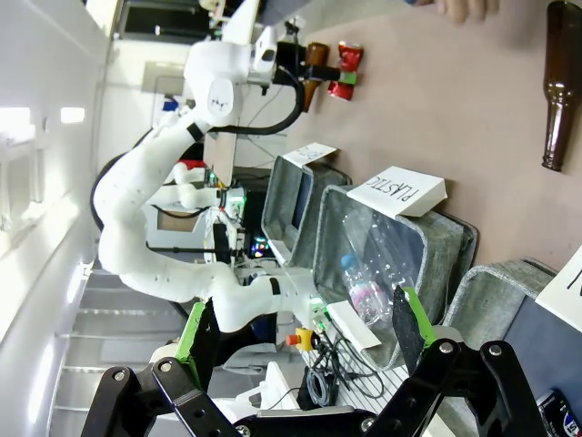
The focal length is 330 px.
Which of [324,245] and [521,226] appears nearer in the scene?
[521,226]

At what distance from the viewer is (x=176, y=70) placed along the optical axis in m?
5.368

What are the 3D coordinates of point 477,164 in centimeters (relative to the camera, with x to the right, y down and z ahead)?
(25.8, -8.4, 40.3)

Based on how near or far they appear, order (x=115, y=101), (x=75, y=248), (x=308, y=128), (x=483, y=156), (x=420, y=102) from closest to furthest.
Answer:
(x=483, y=156) < (x=420, y=102) < (x=308, y=128) < (x=75, y=248) < (x=115, y=101)

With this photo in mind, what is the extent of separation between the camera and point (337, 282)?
2.197ft

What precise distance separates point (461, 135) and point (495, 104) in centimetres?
7.4

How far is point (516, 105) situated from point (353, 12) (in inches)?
86.62

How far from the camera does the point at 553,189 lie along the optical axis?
0.295m

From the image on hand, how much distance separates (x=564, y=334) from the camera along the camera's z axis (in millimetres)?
264

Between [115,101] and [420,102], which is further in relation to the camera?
[115,101]

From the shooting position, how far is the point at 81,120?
400.0 cm

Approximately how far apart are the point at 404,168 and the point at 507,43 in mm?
281

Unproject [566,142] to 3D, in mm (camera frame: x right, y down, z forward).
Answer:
(291, -87, 256)

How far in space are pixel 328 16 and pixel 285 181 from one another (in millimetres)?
2232

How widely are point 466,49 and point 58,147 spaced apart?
14.242 feet

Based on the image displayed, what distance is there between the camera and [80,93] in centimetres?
380.2

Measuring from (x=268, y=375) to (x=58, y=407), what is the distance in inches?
125.36

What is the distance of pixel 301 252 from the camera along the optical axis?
28.19 inches

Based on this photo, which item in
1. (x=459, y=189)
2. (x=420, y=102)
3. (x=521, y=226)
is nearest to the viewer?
(x=521, y=226)

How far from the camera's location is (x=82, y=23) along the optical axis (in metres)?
3.322

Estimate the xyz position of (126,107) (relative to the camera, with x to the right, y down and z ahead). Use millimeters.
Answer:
(-2906, -2065, 5109)

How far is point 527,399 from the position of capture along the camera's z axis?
69mm

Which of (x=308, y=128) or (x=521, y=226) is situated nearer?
(x=521, y=226)
